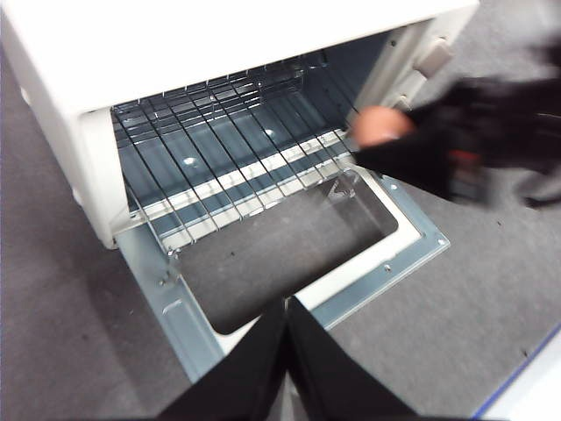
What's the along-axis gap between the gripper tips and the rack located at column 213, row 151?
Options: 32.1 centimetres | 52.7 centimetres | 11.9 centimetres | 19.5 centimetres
32.1 centimetres

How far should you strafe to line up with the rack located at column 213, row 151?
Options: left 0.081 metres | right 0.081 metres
left 0.081 metres

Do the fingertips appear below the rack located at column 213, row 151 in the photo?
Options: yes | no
yes

